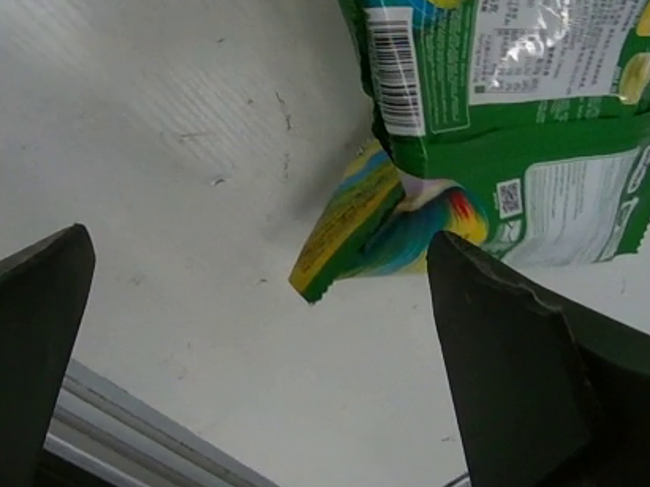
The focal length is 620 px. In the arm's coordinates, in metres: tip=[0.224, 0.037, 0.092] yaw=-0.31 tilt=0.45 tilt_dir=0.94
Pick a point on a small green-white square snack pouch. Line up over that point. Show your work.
Small green-white square snack pouch: at (540, 67)
Going straight down, the gripper lands at: (233, 117)
Error right in the image ≈ 0.096 m
Error up in the image ≈ 0.025 m
Image right, in the arm's axes = (cos(yaw), sin(yaw)) = (cos(-0.31), sin(-0.31)) = (0.952, -0.305)
Image up, in the arm's axes = (-sin(yaw), cos(yaw)) = (0.305, 0.952)
Move = error right · image right + error up · image up = 0.096 · (0.952, -0.305) + 0.025 · (0.305, 0.952) = (0.099, -0.005) m
New position = tip + move = (0.224, 0.037) + (0.099, -0.005) = (0.323, 0.032) m
Length of the move = √(0.099² + (-0.005)²) = 0.099 m
Lined up already (within 0.02 m)? 0.099 ≥ 0.02, so no
